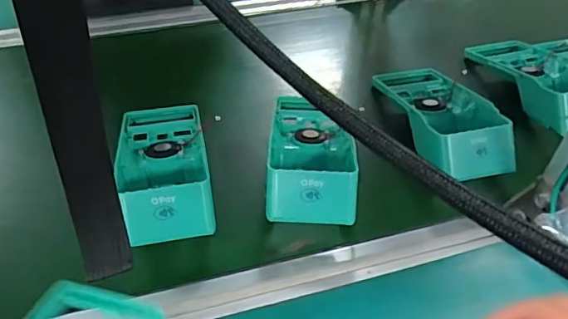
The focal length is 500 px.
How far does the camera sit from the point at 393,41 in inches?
28.89

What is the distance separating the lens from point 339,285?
0.419 meters

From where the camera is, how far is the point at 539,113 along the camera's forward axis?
1.810 ft

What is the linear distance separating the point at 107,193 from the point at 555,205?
0.370 meters

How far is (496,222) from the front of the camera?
459 millimetres

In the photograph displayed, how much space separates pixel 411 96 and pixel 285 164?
18.1 centimetres

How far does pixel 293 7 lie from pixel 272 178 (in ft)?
1.245

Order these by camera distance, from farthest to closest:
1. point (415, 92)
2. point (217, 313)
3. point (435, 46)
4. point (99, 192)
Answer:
1. point (435, 46)
2. point (415, 92)
3. point (217, 313)
4. point (99, 192)

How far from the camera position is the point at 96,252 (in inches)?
10.47

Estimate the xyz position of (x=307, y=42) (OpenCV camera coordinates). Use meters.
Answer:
(0.035, -0.173, 0.745)

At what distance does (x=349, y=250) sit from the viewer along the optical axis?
1.447ft

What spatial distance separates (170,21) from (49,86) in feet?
1.605

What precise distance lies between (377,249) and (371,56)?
44.2 cm

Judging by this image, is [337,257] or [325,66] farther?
[325,66]

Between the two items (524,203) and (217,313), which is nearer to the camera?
(217,313)

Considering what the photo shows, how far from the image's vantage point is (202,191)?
42.7cm

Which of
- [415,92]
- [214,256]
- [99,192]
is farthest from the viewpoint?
[415,92]

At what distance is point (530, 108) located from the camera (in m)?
0.562

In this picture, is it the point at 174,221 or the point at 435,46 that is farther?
the point at 435,46

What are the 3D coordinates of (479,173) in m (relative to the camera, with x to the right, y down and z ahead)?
(0.186, 0.013, 0.479)

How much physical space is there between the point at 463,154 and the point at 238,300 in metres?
0.248

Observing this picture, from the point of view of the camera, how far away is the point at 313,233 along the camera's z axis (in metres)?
0.457

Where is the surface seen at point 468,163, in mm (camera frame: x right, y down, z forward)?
(175, 4, 476)
